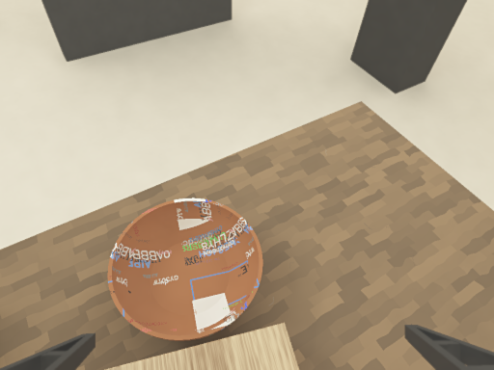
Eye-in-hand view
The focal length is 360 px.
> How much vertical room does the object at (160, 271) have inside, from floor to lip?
2.9 centimetres
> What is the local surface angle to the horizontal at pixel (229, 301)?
38°
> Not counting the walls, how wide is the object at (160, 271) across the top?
10.9 centimetres
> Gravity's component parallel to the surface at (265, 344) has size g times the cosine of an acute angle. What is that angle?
90°
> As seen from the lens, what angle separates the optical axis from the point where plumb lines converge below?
38°
